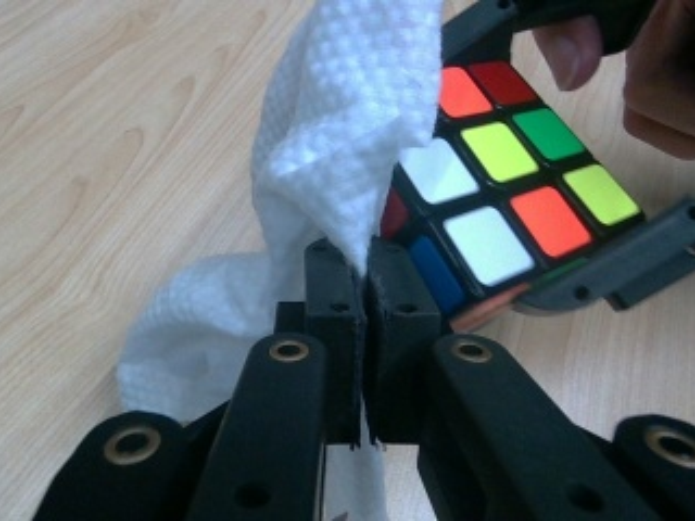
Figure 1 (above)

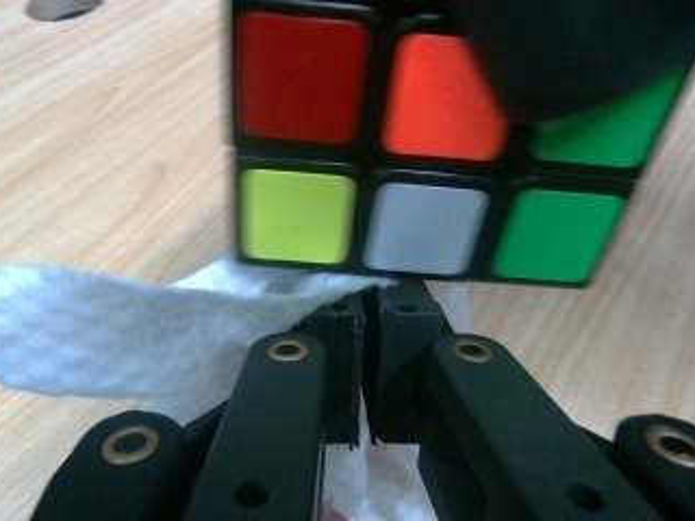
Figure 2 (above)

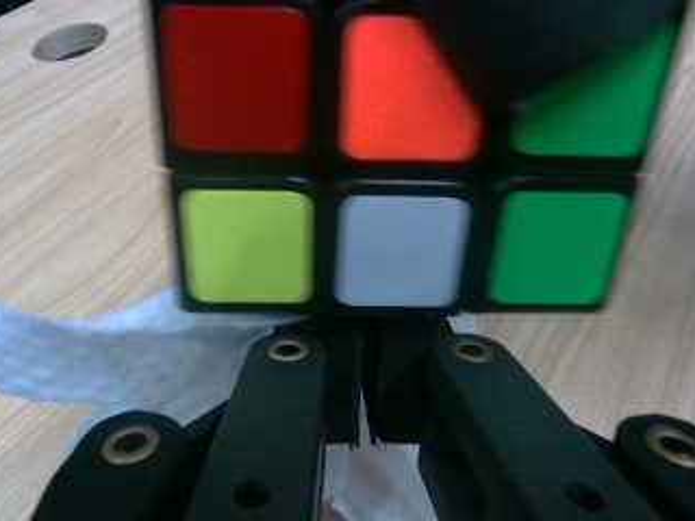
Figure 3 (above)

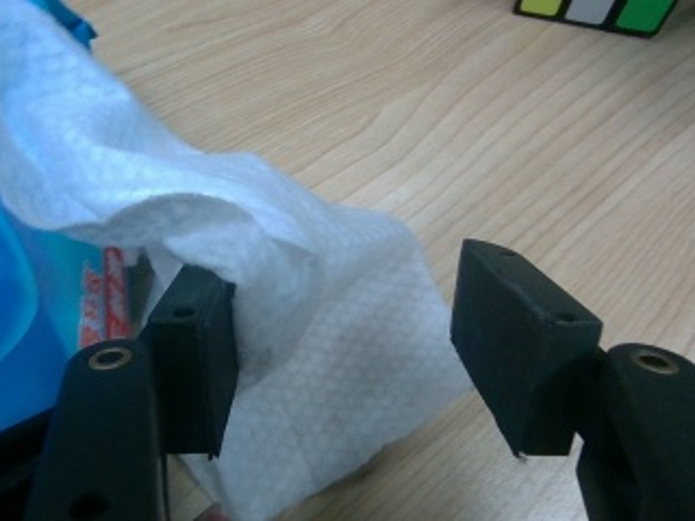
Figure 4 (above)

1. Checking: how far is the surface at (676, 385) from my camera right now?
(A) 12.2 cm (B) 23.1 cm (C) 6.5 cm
(C) 6.5 cm
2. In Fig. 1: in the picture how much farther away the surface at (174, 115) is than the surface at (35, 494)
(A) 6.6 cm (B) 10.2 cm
(B) 10.2 cm
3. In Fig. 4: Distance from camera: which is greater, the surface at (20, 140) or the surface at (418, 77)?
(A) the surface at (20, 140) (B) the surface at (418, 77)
(B) the surface at (418, 77)
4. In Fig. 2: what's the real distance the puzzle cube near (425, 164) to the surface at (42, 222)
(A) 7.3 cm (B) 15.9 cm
(B) 15.9 cm
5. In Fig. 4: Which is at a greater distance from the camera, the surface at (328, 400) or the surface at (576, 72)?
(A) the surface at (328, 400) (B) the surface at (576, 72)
(B) the surface at (576, 72)
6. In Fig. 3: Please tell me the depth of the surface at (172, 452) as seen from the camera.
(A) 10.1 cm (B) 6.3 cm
(B) 6.3 cm
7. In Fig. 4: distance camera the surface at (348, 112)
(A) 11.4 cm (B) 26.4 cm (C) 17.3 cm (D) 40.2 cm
(C) 17.3 cm
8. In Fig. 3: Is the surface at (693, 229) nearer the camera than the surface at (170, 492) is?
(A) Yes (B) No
(B) No
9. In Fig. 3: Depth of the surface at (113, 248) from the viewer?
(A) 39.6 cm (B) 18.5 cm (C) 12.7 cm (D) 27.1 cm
(B) 18.5 cm
